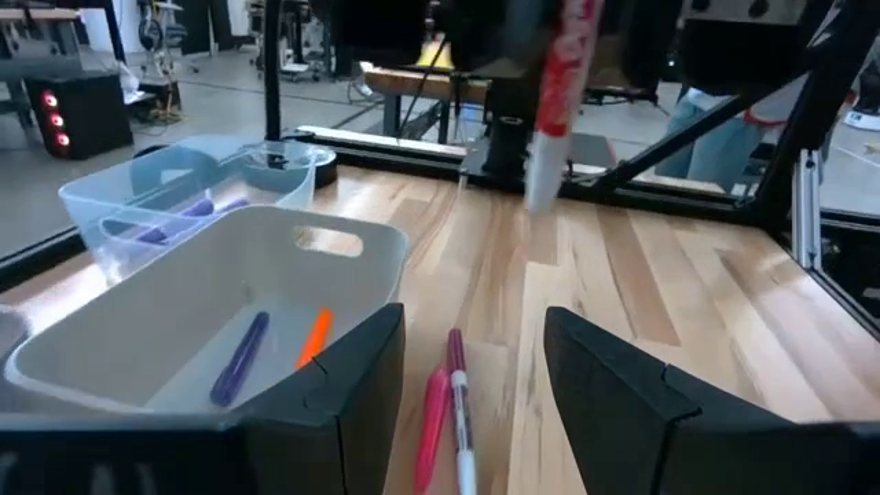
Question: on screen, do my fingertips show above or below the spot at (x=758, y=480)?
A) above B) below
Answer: A

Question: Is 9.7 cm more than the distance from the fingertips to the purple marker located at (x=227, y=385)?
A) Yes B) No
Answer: B

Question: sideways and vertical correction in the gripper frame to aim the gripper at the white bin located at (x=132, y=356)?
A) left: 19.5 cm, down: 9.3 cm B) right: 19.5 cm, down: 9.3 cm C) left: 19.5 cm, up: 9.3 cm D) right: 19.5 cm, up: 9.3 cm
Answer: A

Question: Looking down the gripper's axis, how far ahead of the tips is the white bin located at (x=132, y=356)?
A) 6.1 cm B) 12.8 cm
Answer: B

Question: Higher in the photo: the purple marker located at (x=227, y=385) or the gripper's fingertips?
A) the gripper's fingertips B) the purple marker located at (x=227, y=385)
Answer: A

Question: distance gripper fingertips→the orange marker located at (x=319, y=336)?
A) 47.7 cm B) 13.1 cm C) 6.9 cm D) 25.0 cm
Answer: D

